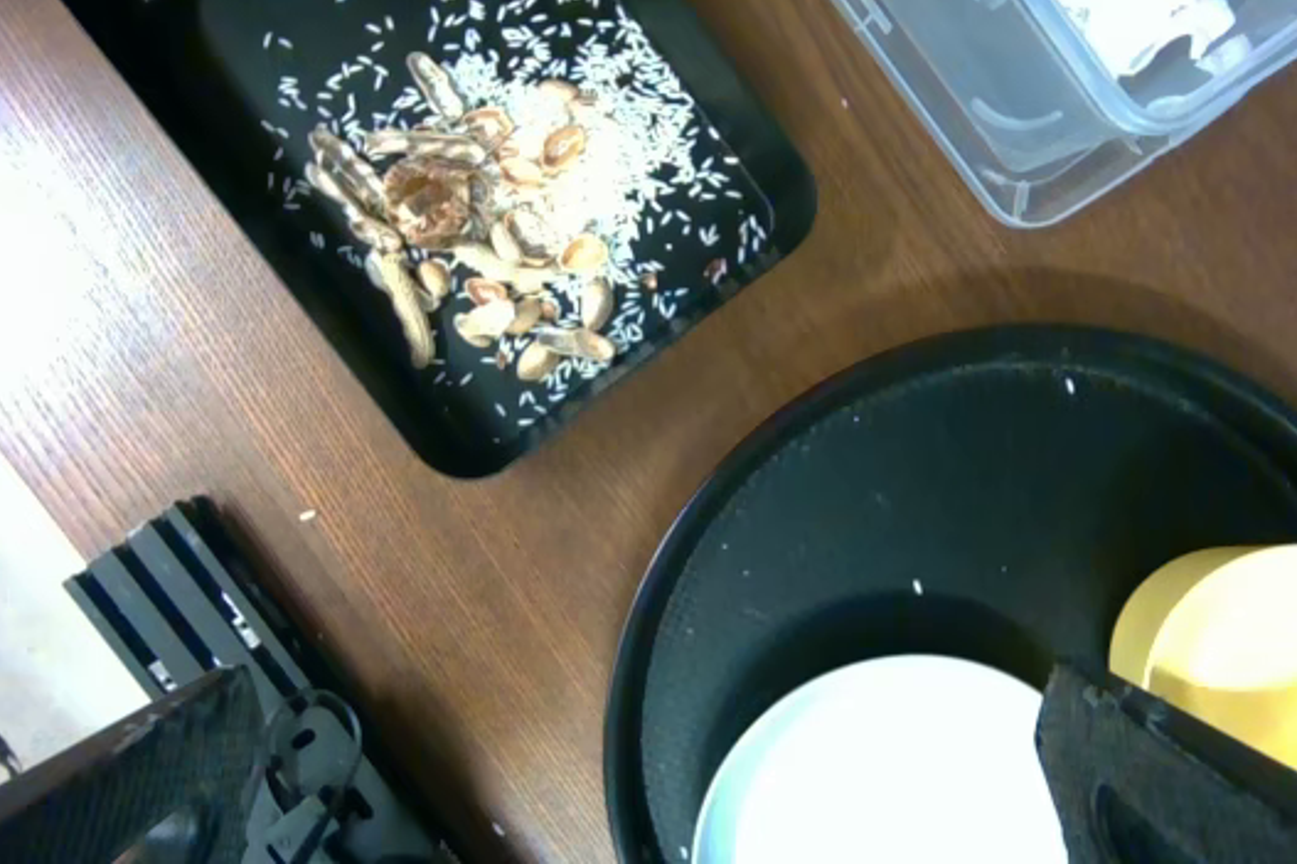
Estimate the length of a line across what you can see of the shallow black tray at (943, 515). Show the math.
Actual size ≈ 15.5 cm
Edges: (897, 349), (1007, 671)
Size in the image = √((1007 − 897)² + (671 − 349)²) = 340 px
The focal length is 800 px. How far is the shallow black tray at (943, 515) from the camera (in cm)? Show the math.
Depth = focal length × actual size / size in the image = 800 × 15.5 / 340 = 36.5 cm
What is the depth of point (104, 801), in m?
0.068
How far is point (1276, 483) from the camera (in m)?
0.354
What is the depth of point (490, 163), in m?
0.340
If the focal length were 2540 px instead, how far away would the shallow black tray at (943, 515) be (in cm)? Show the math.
Depth = focal length × actual size / size in the image = 2540 × 15.5 / 340 = 115.8 cm
